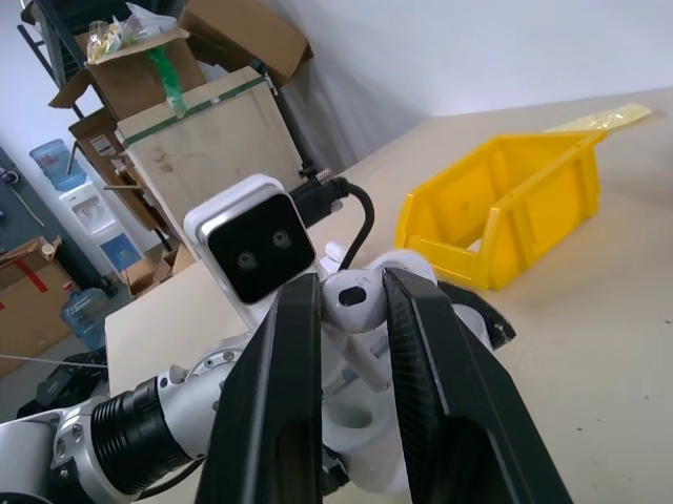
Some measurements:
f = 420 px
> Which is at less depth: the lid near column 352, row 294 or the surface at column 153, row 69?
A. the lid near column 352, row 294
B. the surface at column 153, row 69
A. the lid near column 352, row 294
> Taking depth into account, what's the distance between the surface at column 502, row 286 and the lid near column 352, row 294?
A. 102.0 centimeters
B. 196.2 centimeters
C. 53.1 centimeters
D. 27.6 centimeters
D. 27.6 centimeters
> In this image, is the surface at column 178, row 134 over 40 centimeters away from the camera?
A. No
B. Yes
B. Yes
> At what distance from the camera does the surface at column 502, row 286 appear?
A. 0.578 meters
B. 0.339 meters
B. 0.339 meters
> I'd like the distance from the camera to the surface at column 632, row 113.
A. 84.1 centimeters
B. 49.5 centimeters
B. 49.5 centimeters
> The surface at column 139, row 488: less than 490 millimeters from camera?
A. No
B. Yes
B. Yes
